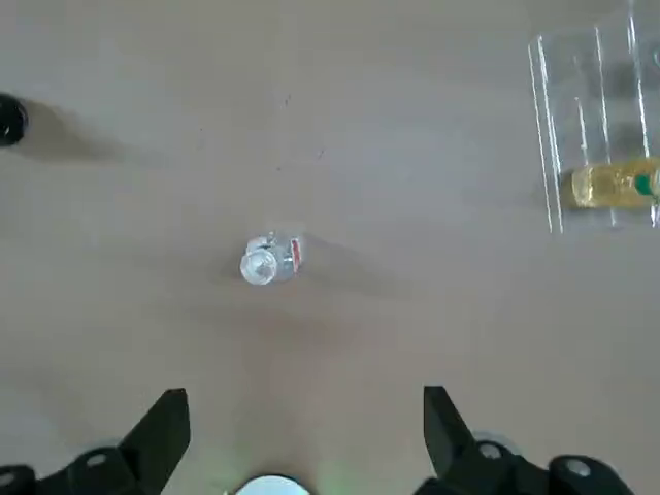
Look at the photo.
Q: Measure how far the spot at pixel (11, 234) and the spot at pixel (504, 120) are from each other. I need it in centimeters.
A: 83.3 cm
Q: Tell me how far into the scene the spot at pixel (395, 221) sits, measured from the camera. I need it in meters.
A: That's 0.633 m.
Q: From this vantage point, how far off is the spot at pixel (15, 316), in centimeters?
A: Approximately 69.3 cm.
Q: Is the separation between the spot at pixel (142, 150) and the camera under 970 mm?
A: yep
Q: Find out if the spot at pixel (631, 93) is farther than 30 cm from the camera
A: yep
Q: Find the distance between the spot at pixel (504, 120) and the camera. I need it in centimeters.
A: 60.5 cm.
